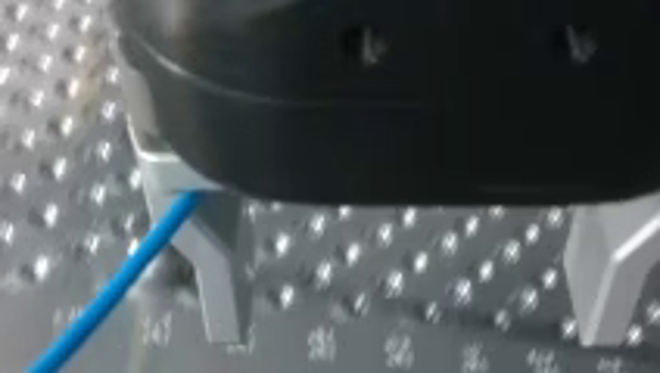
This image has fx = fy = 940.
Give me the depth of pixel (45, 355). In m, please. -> 0.20m
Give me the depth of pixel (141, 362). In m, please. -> 0.21m
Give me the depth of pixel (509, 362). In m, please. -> 0.24m
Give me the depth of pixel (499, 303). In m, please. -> 0.26m
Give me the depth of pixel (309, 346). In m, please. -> 0.23m
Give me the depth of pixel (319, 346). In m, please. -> 0.23m
